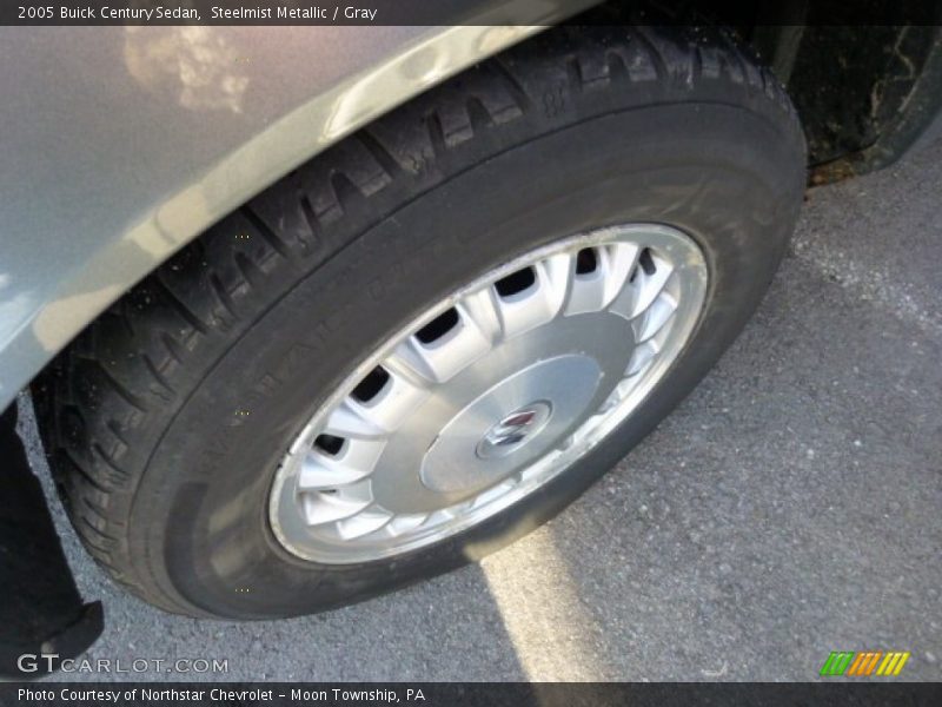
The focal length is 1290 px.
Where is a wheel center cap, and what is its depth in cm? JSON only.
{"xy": [509, 431], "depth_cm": 111.8}
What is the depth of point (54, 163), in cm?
76.1
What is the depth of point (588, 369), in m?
1.10
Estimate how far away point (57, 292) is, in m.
0.79
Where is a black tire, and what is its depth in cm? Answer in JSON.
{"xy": [387, 270], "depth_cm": 88.6}
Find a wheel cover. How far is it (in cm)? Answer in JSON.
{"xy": [488, 394], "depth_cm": 104.8}
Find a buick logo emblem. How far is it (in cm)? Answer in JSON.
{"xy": [515, 430], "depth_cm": 112.2}
